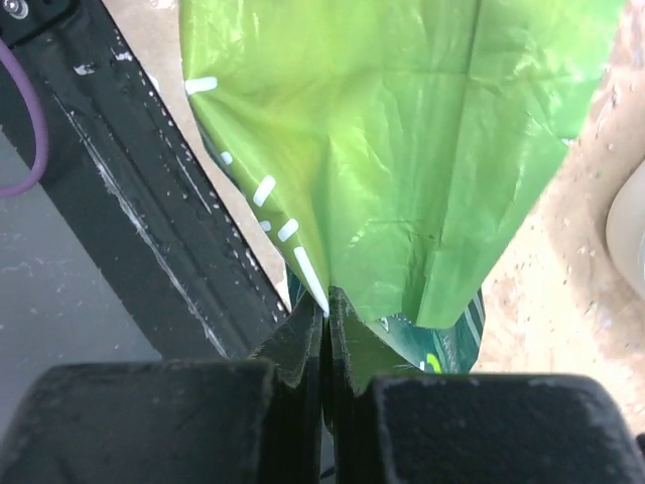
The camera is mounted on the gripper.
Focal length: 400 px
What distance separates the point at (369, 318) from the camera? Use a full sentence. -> Along the camera's viewing axis, the point at (369, 318) is 15 cm out.
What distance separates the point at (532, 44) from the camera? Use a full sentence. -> Along the camera's viewing axis, the point at (532, 44) is 11 cm out.
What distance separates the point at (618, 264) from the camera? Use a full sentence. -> Along the camera's viewing axis, the point at (618, 264) is 28 cm out.
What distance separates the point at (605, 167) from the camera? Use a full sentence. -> Along the camera's viewing axis, the point at (605, 167) is 29 cm out.
